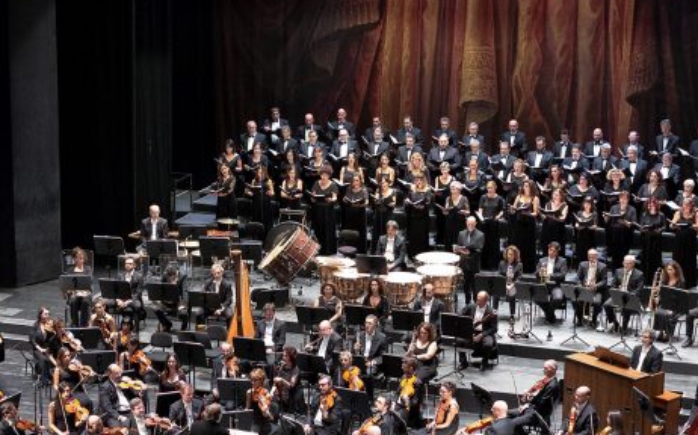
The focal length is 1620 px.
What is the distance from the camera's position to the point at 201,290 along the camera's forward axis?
18.2m

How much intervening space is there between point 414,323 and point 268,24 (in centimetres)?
874

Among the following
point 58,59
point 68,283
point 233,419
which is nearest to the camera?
point 233,419

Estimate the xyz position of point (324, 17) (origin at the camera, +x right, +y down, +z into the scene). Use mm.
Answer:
(-370, -2972, 23990)

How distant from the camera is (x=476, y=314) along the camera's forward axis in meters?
17.2

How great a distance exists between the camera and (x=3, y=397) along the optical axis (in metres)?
15.5

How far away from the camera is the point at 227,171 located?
827 inches

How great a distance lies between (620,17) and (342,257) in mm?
6477

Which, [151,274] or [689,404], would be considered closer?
[689,404]

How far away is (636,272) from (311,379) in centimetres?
417

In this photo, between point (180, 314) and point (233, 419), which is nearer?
point (233, 419)

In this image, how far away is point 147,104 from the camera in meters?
21.6

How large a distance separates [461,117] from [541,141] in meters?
3.24

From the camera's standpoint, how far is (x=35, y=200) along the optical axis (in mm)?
20567

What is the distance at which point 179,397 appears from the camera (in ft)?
49.3

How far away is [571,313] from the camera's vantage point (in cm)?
1890

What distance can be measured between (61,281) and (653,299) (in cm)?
653

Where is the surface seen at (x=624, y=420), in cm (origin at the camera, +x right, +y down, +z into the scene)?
(263, 194, 1540)

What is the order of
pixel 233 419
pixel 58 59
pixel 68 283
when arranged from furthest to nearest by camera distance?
1. pixel 58 59
2. pixel 68 283
3. pixel 233 419

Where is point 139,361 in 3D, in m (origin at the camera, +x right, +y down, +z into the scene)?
(-2.06, 1.42, 15.91)

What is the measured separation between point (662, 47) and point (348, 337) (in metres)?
8.14

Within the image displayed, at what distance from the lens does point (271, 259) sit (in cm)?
1897

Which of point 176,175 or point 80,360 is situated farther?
point 176,175
